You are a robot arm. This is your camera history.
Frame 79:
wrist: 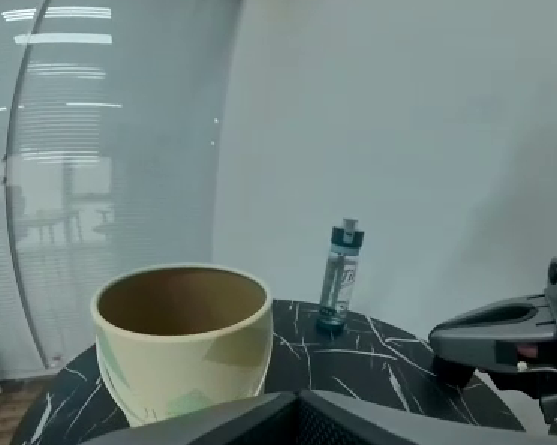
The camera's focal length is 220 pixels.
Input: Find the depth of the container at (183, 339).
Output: 13.3 cm.
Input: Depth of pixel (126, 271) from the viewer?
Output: 108.5 cm.
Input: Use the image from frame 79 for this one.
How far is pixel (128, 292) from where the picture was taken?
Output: 22.9 cm.
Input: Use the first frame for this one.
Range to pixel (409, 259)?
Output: 59.6 cm.
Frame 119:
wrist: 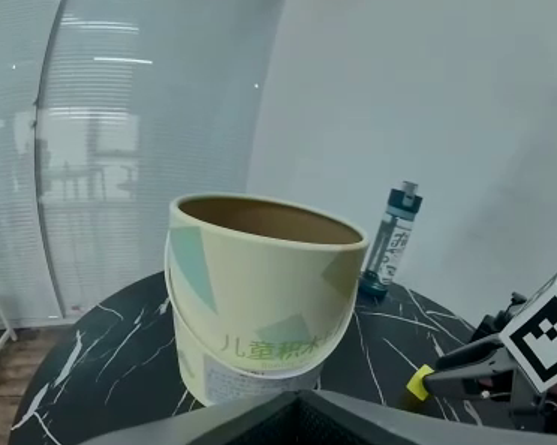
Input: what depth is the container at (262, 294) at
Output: 13.1 cm.
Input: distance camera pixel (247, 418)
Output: 6.1 cm.
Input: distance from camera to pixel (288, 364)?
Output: 14.8 cm.
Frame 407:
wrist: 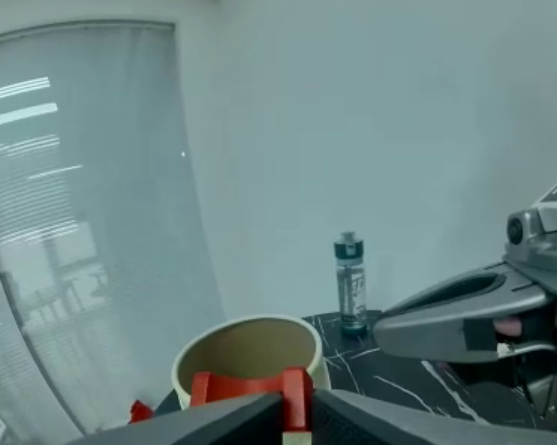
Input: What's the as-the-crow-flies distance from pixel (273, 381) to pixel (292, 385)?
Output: 1.4 cm.
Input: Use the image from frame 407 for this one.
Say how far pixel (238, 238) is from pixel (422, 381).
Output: 112.1 cm.
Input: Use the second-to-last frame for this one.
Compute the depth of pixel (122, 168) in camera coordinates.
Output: 101.6 cm.
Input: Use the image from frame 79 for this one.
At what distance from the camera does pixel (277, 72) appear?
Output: 119.9 cm.
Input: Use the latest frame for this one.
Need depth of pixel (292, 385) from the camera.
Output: 9.5 cm.
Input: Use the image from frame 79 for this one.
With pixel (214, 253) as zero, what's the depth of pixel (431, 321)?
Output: -81.8 cm.
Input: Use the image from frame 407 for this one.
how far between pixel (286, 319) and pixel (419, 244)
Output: 53.5 cm.
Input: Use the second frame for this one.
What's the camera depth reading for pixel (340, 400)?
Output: 7.7 cm.
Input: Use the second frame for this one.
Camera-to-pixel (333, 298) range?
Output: 14.8 cm.
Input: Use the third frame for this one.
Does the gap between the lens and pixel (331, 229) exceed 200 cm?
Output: No.
